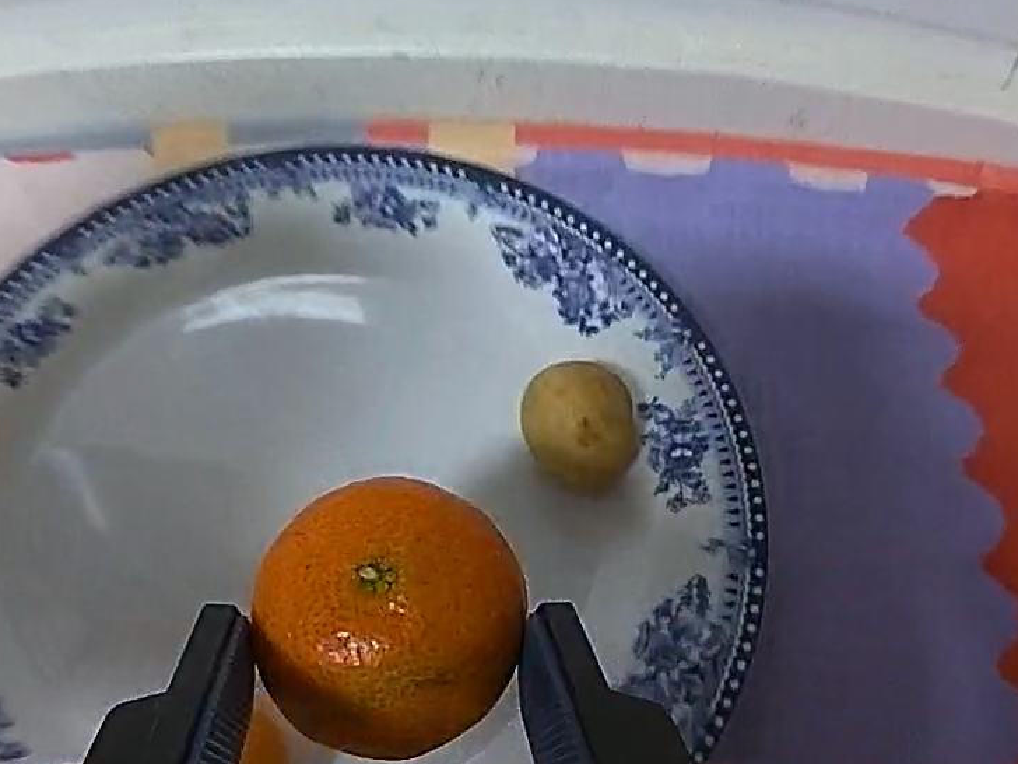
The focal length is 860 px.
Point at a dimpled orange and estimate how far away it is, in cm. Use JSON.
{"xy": [392, 633], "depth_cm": 11.1}
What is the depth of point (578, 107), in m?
0.240
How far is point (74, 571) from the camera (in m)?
0.197
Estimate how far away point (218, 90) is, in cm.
25.0
